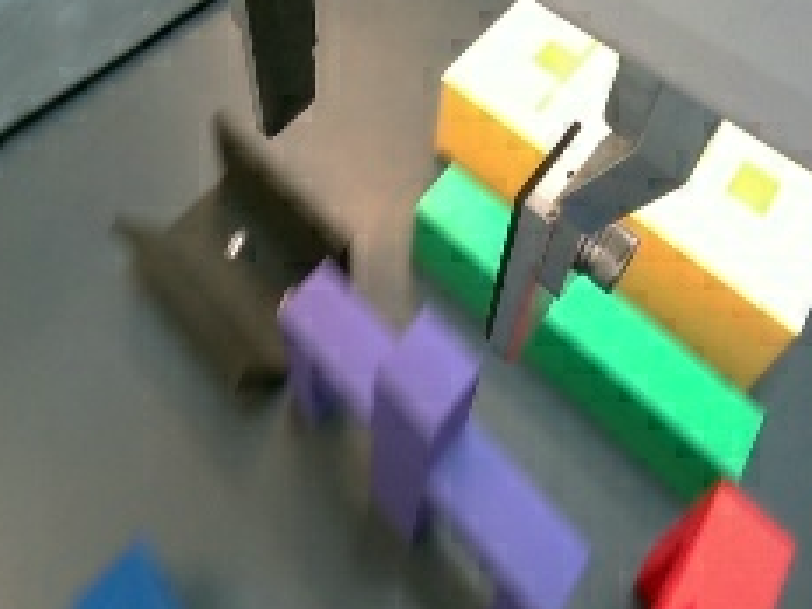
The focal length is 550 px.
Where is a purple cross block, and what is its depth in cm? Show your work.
Position in the image: (428, 383)
Endpoints: (375, 407), (453, 438)
Apparent size = √((453 - 375)² + (438 - 407)²) = 84 px
Actual size ≈ 3.3 cm
Depth = focal length · actual size / apparent size = 550 · 3.3 / 84 = 21.6 cm
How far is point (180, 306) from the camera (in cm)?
30.2
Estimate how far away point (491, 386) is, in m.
0.323
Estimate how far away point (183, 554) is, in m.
0.280
